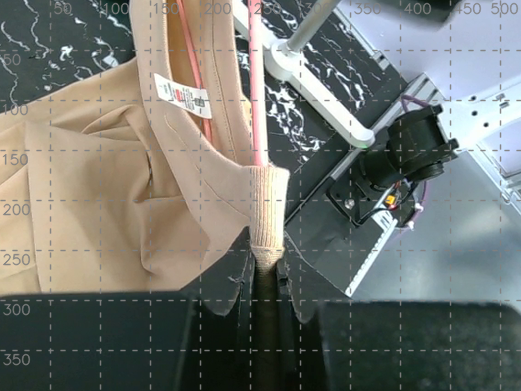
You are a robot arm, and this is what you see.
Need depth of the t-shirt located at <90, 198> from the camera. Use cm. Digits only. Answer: 35.3
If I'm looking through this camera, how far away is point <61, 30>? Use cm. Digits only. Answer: 42.0
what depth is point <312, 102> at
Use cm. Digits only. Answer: 54.5
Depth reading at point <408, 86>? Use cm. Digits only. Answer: 69.1
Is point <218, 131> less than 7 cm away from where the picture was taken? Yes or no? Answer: No
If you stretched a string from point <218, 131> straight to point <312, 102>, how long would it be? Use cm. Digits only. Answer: 39.5
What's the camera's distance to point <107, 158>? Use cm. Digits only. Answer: 36.7
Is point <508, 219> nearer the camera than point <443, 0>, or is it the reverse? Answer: point <443, 0>
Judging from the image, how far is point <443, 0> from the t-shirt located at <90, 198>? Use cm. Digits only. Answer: 33.8
